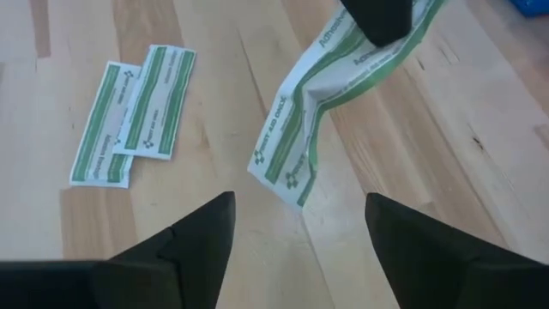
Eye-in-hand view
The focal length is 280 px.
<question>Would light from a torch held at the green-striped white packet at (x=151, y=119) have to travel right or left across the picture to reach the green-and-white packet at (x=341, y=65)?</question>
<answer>right</answer>
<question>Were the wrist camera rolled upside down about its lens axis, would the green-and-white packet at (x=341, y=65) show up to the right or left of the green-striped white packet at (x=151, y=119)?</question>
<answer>left</answer>
